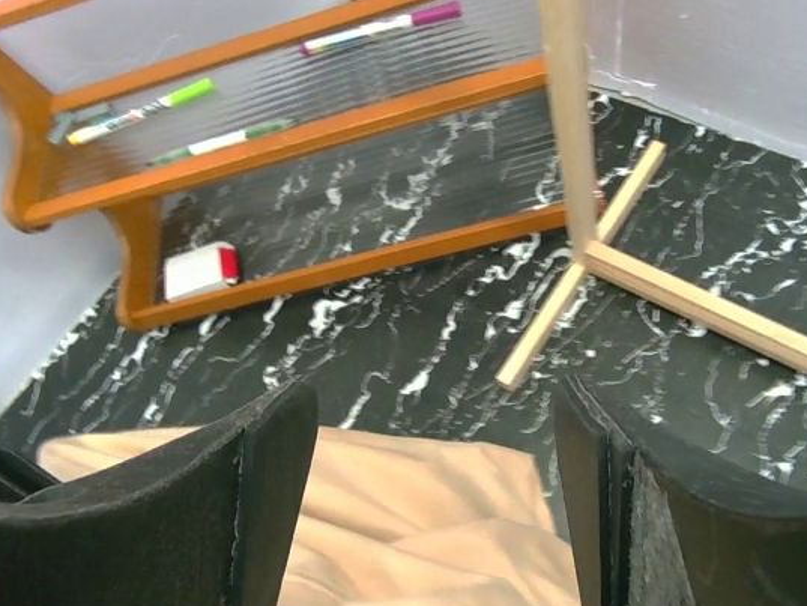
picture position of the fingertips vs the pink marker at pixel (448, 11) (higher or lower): lower
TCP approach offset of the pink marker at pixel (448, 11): 42 centimeters
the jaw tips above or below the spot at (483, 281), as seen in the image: below
